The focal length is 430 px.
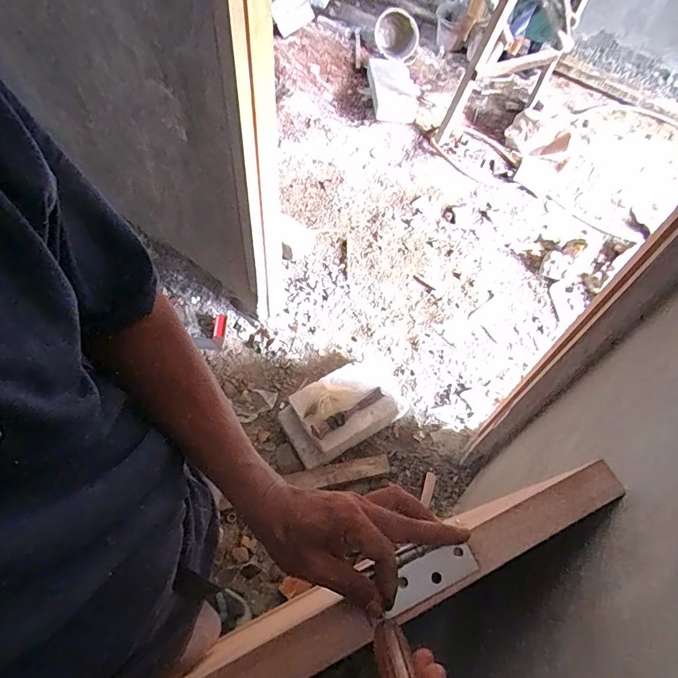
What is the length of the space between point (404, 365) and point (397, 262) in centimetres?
46.2

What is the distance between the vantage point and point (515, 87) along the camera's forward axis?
2041 millimetres

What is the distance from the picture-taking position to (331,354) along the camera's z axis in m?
1.495

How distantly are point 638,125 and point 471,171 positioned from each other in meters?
0.848

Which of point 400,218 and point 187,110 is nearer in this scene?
point 187,110

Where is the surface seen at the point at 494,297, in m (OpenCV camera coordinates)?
(0.603, -0.162, 1.671)

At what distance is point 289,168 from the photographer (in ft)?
6.246

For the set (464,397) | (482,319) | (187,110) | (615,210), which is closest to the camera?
(187,110)

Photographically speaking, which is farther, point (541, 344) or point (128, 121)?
point (541, 344)

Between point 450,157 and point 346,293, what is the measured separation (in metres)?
0.904

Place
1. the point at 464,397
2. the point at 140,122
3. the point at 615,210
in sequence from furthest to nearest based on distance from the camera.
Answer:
the point at 615,210
the point at 464,397
the point at 140,122

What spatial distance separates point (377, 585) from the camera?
1.103 ft

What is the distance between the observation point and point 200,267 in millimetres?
1511

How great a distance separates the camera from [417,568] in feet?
1.192

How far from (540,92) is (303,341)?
5.295ft

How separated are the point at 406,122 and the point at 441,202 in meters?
0.442

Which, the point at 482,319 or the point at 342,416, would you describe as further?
the point at 482,319

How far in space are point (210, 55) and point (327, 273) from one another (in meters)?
0.915

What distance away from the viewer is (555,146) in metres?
1.923

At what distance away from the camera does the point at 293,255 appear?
66.49 inches

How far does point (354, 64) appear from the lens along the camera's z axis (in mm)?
2140

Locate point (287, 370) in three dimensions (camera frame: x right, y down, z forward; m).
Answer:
(-0.172, 0.106, 1.452)

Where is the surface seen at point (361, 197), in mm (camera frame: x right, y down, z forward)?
(100, -618, 1887)
